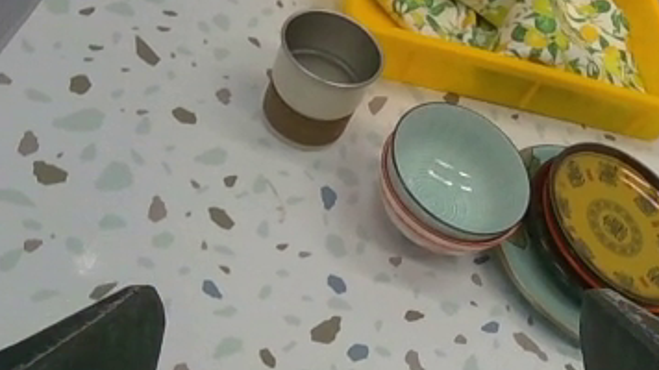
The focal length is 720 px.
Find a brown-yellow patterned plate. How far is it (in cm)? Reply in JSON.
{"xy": [622, 221], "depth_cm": 59.6}
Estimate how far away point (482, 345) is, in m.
0.523
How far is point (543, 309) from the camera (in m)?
0.534
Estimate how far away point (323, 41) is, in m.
0.562
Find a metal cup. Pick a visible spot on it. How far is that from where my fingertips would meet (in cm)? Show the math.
Where the fingertips would meet: pixel (369, 301), depth ~ 14.8 cm
Metal cup: pixel (306, 100), depth ~ 51.3 cm
Ahead = object depth - fingertip depth = 51.3 - 14.8 = 36.5 cm
Right of the fingertips ~ -6.5 cm
Down from the fingertips ~ -8.2 cm
Total distance = sqrt(ahead**2 + right**2 + down**2) = sqrt(36.5**2 + (-6.5)**2 + (-8.2)**2) = 38.0 cm
